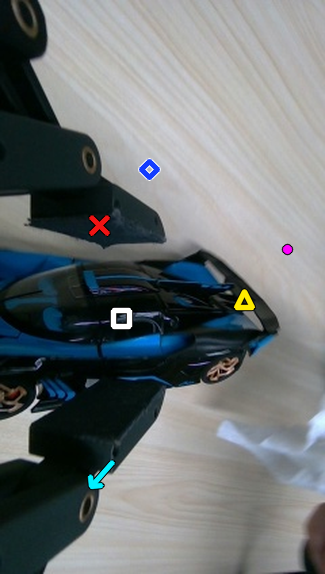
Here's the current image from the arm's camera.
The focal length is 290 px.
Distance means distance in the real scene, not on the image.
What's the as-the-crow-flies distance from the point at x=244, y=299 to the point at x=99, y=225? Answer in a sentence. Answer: It comes to 8.1 cm.
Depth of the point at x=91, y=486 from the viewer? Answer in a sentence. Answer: That's 6.6 cm.
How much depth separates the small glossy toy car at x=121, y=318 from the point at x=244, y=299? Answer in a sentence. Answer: My estimate is 3.9 cm.
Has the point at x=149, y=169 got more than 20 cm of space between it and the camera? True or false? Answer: false
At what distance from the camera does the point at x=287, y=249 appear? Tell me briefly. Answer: Roughly 23.1 cm.
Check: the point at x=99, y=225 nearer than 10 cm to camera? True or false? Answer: true
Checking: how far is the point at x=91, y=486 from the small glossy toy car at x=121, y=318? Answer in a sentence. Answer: The distance is about 4.5 cm.
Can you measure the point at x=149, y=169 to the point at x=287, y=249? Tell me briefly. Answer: Approximately 13.0 cm.
